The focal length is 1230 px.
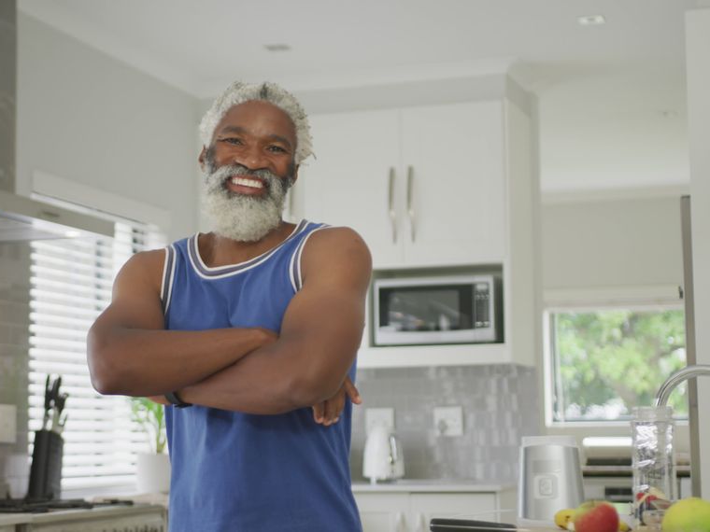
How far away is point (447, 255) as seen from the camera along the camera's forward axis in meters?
5.15

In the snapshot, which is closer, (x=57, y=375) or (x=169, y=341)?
(x=169, y=341)

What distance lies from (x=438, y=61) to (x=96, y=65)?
4.72ft

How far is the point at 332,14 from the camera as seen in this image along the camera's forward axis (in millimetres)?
4484

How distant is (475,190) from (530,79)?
2.10ft

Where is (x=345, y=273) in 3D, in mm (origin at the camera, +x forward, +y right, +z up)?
(1505, -12, -9)

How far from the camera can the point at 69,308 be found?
4528 mm

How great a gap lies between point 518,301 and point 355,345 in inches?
147

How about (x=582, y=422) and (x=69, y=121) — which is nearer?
(x=69, y=121)

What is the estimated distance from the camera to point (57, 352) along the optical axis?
14.5 ft

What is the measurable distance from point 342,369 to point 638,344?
24.3ft

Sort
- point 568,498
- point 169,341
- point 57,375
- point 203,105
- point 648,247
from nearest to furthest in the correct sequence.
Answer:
point 169,341, point 568,498, point 57,375, point 203,105, point 648,247

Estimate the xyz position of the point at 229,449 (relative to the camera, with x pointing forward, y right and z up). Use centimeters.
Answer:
(147, -15, -22)

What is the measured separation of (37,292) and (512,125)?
209 cm

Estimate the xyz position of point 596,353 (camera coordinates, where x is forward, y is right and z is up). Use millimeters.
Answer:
(8563, 1672, -605)

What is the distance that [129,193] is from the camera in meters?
4.87

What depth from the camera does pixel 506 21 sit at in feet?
15.2

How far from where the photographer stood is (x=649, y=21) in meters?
4.68

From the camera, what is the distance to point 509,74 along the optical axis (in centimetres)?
522

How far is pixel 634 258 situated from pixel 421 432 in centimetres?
320

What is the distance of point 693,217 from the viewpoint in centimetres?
416

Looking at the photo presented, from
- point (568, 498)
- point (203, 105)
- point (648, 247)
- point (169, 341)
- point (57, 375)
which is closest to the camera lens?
point (169, 341)

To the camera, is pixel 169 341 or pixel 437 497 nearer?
pixel 169 341
